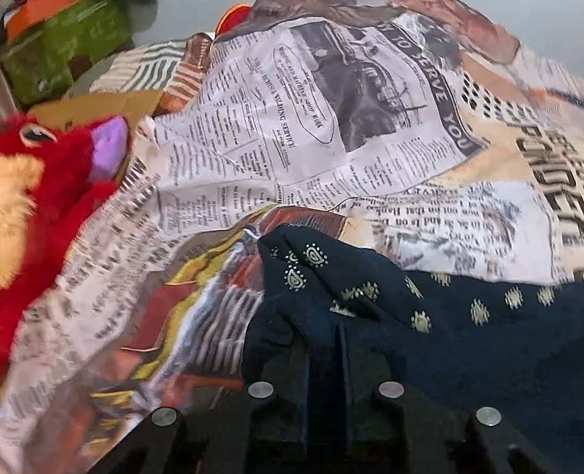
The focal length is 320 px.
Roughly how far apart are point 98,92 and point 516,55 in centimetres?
72.6

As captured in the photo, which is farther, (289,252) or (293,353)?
(289,252)

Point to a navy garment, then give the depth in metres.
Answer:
(504, 330), 0.116 metres

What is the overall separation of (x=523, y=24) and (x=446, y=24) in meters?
0.993

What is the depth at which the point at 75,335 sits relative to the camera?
156 mm

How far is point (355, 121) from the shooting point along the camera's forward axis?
0.265 meters

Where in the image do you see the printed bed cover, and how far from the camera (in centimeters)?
(324, 125), 26.3 centimeters

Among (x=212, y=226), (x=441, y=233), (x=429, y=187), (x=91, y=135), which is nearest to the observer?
(x=441, y=233)

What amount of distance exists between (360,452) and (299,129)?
24.6 centimetres

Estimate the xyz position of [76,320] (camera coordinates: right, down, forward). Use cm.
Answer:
(-14.3, 5.1, 16.6)

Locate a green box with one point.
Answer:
(63, 43)

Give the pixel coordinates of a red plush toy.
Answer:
(1, 238)

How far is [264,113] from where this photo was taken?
26.2 centimetres

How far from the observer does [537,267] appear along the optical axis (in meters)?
0.152

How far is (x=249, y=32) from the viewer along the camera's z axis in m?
0.307

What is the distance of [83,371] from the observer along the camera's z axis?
14.0 cm

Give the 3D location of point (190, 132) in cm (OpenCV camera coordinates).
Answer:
(-8.6, -8.7, 24.6)

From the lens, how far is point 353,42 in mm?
292

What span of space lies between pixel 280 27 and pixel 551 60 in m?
0.432

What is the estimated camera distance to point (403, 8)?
0.320 meters

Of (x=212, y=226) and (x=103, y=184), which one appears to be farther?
(x=103, y=184)
